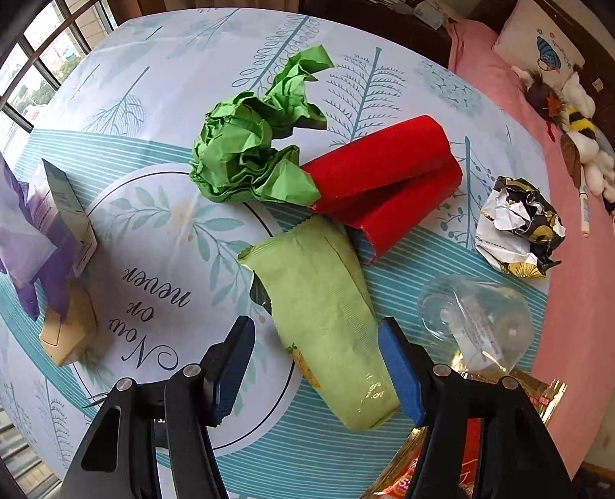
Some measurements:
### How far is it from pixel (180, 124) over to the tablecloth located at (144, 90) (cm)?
8.0 centimeters

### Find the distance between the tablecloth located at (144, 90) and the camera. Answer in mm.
161 millimeters

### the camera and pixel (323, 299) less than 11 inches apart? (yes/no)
yes

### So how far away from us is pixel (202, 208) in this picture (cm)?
14.8 centimeters

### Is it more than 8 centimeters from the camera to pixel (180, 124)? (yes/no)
yes

